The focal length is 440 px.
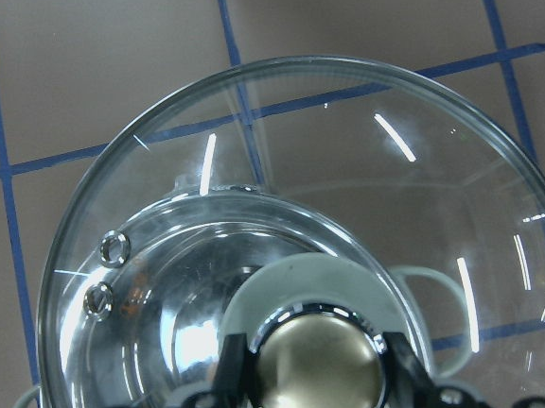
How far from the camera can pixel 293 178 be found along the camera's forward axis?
1.351ft

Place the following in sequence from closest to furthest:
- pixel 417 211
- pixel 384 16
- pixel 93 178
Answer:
pixel 93 178 → pixel 417 211 → pixel 384 16

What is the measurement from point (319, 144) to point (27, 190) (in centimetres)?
28.3

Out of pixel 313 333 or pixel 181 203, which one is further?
pixel 181 203

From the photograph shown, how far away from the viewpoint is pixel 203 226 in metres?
0.232

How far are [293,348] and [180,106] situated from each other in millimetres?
126

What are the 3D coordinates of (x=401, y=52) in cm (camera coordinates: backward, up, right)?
(-39.9, 13.9, 11.8)

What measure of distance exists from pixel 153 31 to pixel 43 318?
0.317 meters

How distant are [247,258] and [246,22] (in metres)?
0.267

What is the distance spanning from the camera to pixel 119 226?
21.8 centimetres

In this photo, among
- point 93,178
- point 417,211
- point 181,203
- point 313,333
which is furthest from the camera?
point 417,211

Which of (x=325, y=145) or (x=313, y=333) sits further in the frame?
(x=325, y=145)

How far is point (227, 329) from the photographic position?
0.158 m

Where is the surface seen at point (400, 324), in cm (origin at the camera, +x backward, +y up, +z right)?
(-15.7, -4.3, 4.6)

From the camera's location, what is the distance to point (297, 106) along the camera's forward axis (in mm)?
392

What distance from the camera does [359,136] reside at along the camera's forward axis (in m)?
0.377

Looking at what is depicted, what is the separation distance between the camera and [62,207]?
42.4 cm

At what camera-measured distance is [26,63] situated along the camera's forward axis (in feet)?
1.438

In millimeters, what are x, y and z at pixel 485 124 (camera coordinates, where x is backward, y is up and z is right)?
(-189, 35, 93)

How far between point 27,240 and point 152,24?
9.47 inches

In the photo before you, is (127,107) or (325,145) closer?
(325,145)

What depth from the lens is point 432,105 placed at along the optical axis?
0.197 m
